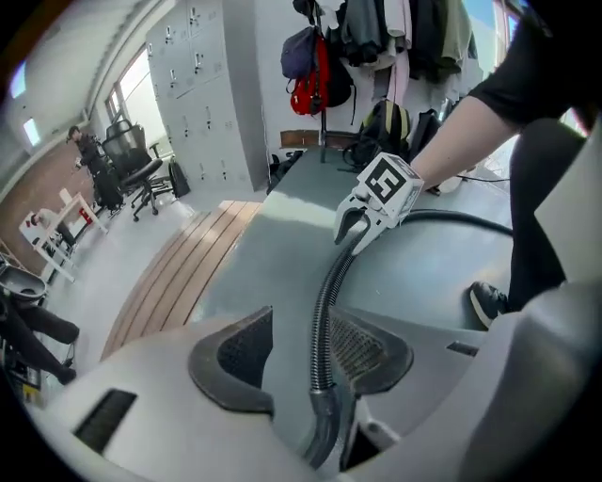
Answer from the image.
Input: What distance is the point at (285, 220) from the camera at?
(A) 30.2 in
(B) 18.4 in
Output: (B)
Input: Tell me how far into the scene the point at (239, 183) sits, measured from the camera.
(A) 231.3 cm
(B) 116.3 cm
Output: (B)
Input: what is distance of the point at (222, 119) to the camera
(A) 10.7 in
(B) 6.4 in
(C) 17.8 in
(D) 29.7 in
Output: (D)
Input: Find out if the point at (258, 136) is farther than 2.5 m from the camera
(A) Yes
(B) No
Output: (B)
